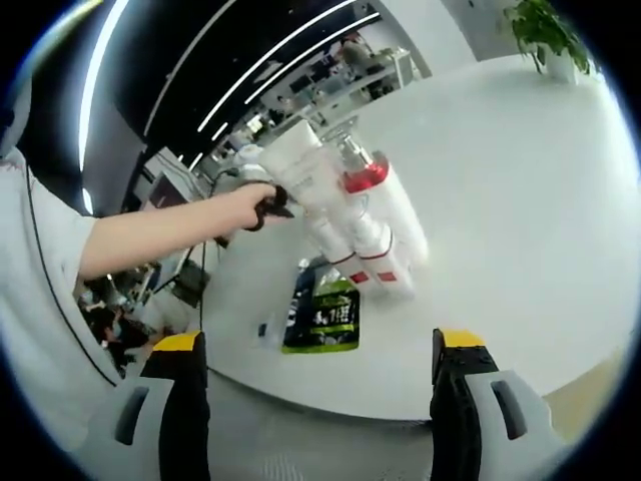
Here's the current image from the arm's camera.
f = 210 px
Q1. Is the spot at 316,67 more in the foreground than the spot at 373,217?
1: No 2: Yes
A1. 1

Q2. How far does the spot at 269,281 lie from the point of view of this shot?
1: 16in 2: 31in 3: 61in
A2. 1

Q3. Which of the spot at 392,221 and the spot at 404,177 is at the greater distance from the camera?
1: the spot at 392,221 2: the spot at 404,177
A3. 2

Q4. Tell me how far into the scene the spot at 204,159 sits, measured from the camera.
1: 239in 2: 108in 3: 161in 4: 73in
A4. 3

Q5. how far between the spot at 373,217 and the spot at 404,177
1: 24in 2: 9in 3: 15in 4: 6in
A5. 2

